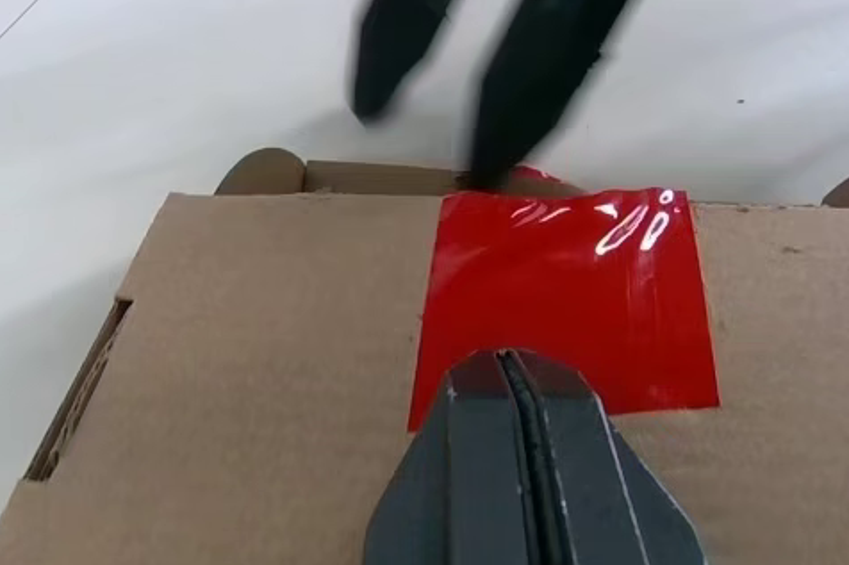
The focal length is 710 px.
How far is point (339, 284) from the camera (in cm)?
12.3
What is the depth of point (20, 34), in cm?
34.7
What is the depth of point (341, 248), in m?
0.129
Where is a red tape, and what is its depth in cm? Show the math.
Position in the image: (568, 302)
Edges: (423, 314), (706, 291)
Apparent size = √((706 - 423)² + (314 - 291)²) = 284 px
True size ≈ 4.6 cm
Distance from the camera = focal length · true size / apparent size = 710 · 4.6 / 284 = 11.5 cm
